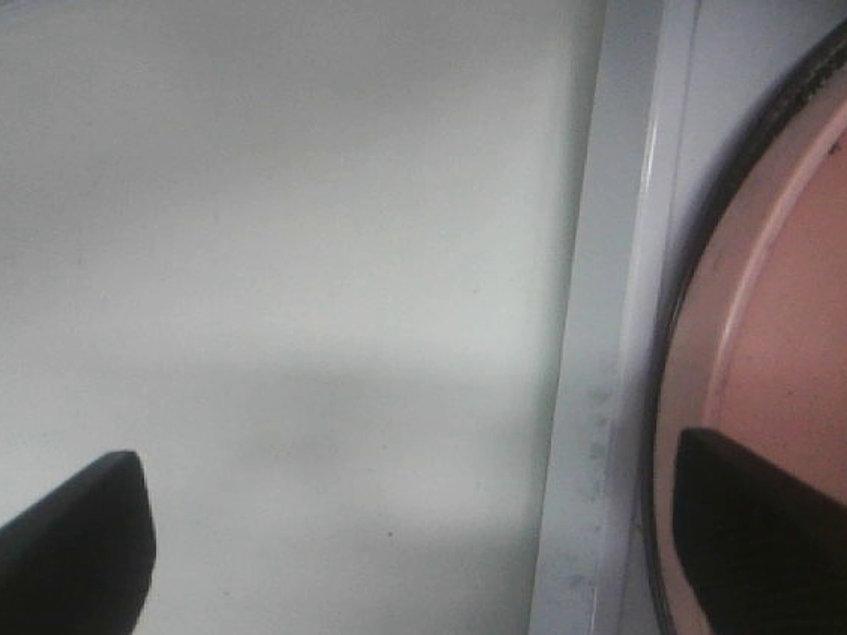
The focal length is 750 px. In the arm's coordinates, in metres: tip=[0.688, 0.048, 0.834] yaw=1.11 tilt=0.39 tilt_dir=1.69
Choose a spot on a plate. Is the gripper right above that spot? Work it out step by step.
Plate: at (784, 386)
Where the gripper would land: (293, 369)
Gap right in the image ≈ 0.094 m
Gap up in the image ≈ 0.006 m, after correcting for the viewing angle (in raw pixels, the point is below the landing spot)
Image right, in the arm's axes = (cos(yaw), sin(yaw)) = (cos(1.11), sin(1.11)) = (0.445, 0.896)
Image up, in the arm's axes = (-sin(yaw), cos(yaw)) = (-0.896, 0.445)
Move = gap right × image right + gap up × image up = 0.094 × (0.445, 0.896) + 0.006 × (-0.896, 0.445) = (0.036, 0.087) m
Target = tip + move = (0.688, 0.048) + (0.036, 0.087) = (0.724, 0.135) m
Length of the move = √(0.036² + 0.087²) = 0.094 m
Lined up (within 0.02 m)? 0.094 ≥ 0.02, so no
